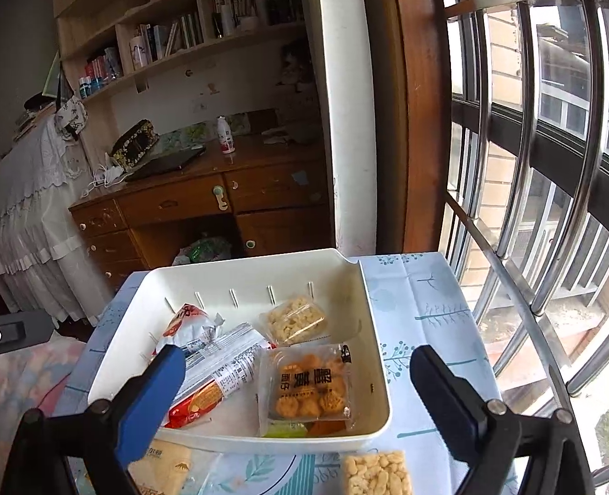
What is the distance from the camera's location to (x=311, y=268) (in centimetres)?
39.2

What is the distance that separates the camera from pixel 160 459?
0.20 meters

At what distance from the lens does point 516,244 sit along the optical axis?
12.80 inches

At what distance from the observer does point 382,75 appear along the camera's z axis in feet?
1.66

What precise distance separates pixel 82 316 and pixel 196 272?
1.50m

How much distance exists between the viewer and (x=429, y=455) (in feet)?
0.70

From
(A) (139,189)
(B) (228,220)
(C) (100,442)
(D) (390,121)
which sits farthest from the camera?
(B) (228,220)

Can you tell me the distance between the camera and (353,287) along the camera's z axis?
1.239 ft

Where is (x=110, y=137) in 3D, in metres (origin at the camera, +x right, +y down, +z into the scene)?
(-1.082, -0.645, 1.215)

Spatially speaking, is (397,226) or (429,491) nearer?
(429,491)

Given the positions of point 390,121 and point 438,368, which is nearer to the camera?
point 438,368

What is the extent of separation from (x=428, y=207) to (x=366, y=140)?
20.6 centimetres

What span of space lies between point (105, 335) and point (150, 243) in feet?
2.79

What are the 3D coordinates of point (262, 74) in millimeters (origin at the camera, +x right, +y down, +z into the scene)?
(-189, -809, 1123)

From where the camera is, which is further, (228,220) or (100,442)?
(228,220)

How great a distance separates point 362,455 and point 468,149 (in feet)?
1.88

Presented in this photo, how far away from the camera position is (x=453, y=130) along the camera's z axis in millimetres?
469

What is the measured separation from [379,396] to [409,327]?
163mm

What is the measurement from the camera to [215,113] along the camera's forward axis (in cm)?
125.2

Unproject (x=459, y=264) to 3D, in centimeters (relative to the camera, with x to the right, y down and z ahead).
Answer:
(31.8, 3.1, 51.4)

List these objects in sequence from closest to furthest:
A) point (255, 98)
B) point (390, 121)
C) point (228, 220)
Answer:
point (390, 121)
point (255, 98)
point (228, 220)

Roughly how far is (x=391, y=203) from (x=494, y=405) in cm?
64.7

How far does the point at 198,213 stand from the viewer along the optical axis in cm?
97.2
